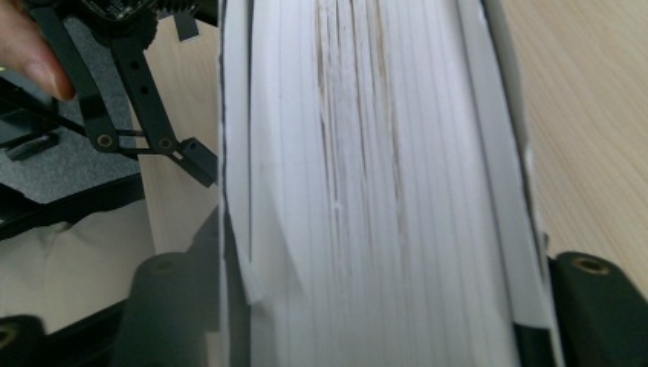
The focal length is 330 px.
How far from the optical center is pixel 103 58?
46.64 inches

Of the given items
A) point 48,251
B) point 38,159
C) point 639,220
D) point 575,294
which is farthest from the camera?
point 38,159

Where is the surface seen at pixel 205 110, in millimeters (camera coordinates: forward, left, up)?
(297, 106, 65)

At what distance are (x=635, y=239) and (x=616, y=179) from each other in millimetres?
44

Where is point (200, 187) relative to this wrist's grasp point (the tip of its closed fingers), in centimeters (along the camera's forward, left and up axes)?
(16.3, 11.1, 0.3)

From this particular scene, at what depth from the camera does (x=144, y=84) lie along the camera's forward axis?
0.459 ft

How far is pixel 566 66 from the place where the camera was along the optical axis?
0.274 meters

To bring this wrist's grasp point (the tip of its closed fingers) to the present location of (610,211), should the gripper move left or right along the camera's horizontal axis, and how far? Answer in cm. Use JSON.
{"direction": "right", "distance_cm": 19.9}

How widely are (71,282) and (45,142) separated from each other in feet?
3.443

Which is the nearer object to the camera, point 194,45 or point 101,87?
point 194,45

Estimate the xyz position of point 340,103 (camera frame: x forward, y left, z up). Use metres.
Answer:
(0.085, -0.004, 0.020)

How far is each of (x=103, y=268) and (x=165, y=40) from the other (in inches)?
9.57

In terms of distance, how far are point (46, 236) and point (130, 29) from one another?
0.344 meters

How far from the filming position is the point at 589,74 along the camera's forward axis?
270mm

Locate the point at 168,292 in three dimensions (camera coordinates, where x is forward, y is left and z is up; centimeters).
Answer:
(6.2, 2.9, -2.1)

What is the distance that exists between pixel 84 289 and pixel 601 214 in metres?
0.463

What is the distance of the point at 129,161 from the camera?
3.506 ft

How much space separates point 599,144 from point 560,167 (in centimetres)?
3.7

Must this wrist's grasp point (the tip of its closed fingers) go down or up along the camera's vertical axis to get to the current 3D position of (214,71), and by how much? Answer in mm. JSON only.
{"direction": "up", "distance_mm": 111}

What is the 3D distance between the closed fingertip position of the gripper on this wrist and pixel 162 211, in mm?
214

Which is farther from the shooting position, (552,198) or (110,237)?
(110,237)

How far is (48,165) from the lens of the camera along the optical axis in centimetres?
109.6

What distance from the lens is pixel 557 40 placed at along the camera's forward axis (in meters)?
0.282

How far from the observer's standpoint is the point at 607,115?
259 millimetres

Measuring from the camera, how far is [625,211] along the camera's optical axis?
237mm

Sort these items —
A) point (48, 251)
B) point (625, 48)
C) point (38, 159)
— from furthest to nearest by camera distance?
1. point (38, 159)
2. point (48, 251)
3. point (625, 48)

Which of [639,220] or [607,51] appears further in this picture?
[607,51]
